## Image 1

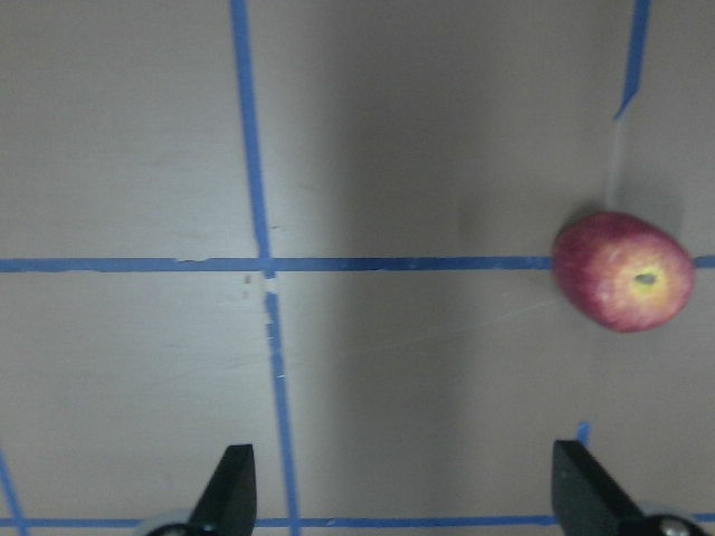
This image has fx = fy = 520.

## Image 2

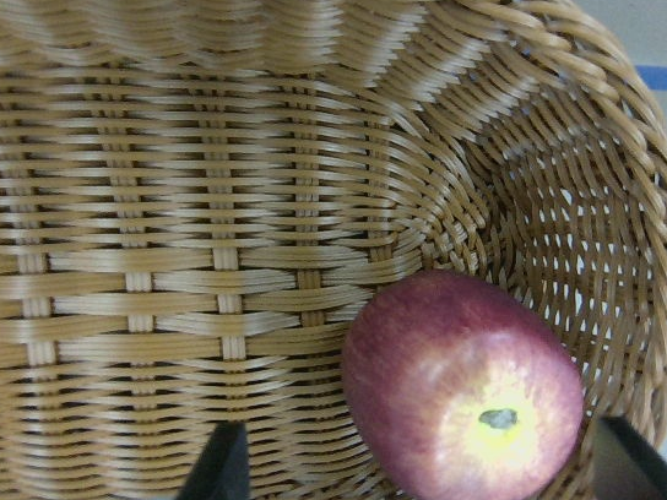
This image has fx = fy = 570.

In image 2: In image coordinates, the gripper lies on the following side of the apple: left.
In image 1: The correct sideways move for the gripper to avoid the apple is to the left.
